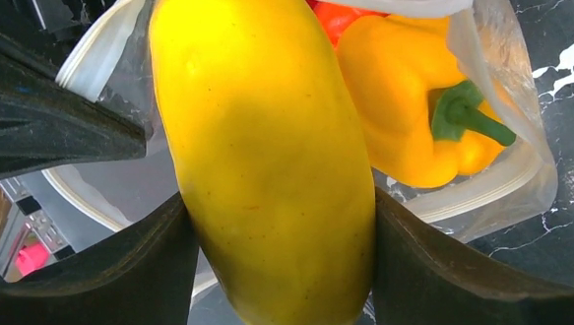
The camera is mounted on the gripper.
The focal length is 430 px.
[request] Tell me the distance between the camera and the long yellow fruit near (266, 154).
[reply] about 0.103 m
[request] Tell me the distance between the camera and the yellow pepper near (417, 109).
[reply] about 0.166 m
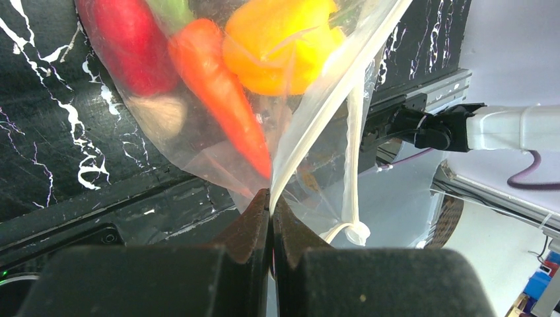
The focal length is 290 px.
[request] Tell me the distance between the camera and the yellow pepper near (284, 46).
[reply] about 0.175 m
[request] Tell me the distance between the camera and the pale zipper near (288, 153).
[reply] about 0.112 m
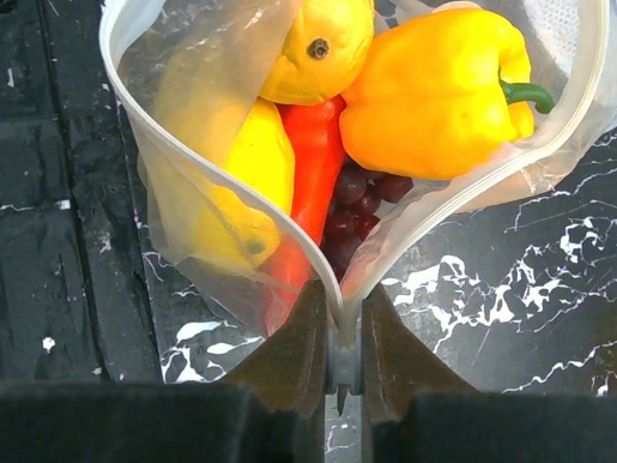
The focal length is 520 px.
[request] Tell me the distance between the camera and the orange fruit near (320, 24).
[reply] about 0.178 m
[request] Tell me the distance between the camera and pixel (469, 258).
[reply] about 0.376 m
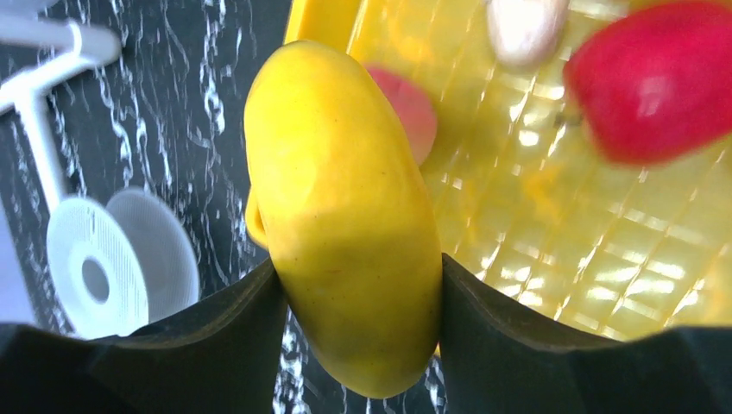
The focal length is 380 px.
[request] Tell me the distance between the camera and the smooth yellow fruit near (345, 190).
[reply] about 0.098 m
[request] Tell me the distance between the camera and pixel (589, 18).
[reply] about 0.223 m
